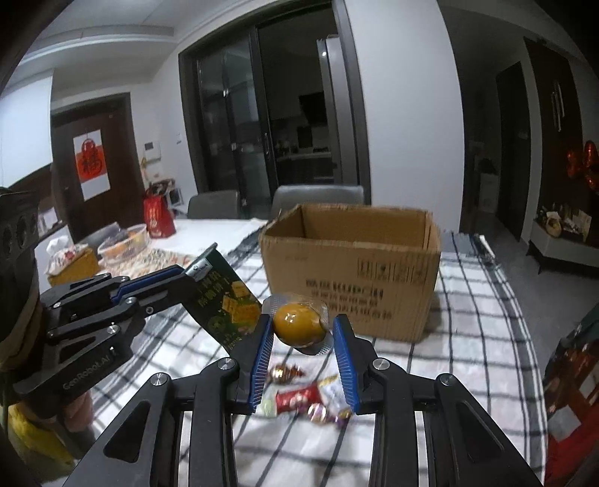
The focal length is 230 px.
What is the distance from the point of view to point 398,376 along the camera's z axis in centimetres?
6.9

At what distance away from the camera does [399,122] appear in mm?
1073

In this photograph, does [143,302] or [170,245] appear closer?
[143,302]

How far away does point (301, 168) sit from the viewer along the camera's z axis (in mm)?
3500

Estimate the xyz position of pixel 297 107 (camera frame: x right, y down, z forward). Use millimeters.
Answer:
(-78, -2324, 3021)

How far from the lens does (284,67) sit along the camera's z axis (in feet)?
8.84

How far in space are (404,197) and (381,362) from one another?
1.41 m

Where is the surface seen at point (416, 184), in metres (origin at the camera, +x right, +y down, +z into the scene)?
(0.677, -0.437, 1.215)

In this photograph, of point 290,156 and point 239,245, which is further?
point 290,156

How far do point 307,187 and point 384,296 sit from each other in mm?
633

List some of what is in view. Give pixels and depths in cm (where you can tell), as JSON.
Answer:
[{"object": "bowl", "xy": [124, 244], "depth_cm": 72.9}, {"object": "checked cloth", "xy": [468, 318], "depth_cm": 30.1}, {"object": "tissue box", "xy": [74, 265]}, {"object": "open cardboard box", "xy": [352, 269], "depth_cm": 26.7}]

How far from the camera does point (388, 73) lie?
938mm

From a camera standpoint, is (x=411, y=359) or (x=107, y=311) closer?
(x=107, y=311)

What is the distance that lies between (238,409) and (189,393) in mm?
18

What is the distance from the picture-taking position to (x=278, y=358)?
30.5 cm

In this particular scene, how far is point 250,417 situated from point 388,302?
0.22m

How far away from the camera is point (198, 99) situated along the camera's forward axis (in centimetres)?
158.9

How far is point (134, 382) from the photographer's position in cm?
25.9
